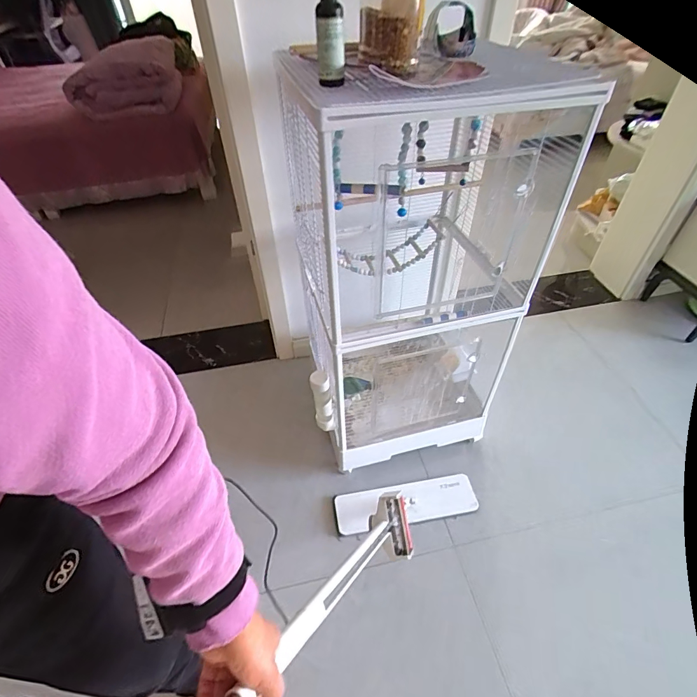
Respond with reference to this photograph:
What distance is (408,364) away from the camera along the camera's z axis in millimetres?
1415

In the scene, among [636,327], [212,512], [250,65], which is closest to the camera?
[212,512]

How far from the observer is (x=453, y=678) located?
87.1 cm

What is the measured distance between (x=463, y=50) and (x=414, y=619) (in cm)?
118.2

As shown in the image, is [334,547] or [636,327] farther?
[636,327]

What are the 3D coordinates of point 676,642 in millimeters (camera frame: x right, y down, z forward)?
(745, 667, 908)

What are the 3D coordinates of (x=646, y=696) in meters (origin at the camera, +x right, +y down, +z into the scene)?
(0.636, 0.743, 0.855)

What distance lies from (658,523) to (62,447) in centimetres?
138.5

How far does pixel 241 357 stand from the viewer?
156.9cm

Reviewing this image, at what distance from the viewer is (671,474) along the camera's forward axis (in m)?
1.17

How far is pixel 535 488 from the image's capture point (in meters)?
1.17

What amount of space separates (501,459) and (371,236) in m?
0.78

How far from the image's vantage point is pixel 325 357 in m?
1.15

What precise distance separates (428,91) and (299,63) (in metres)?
0.30

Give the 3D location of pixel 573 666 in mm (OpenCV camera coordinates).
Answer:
(497, 704, 886)

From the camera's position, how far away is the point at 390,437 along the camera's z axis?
111.3 cm

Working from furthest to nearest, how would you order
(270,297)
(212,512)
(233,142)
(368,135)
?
(270,297)
(233,142)
(368,135)
(212,512)

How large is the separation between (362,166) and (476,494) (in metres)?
0.92

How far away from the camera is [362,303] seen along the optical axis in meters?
1.26

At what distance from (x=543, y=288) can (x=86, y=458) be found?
2118mm

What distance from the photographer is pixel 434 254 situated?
1.10m

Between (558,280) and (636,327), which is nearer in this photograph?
(636,327)

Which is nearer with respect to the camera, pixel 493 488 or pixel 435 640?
pixel 435 640
